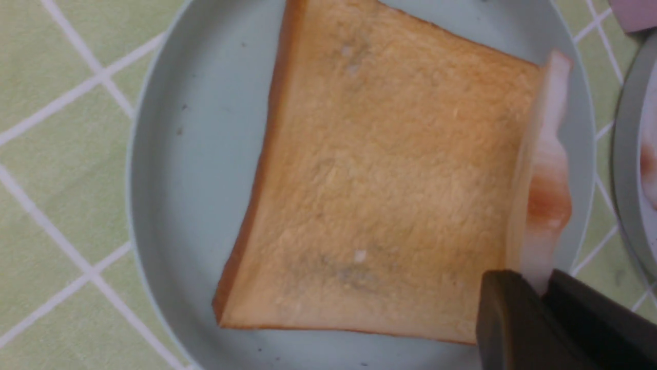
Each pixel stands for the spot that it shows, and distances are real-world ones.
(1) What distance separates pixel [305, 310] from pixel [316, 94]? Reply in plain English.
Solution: In the real scene, pixel [305, 310] and pixel [316, 94] are separated by 74 millimetres, point to point.
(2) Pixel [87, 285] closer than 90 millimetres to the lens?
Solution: No
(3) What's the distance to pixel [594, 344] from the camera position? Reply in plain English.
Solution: Pixel [594, 344] sits 83 millimetres from the camera.
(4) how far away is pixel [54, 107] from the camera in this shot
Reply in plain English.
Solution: Measured from the camera, pixel [54, 107] is 149 millimetres away.
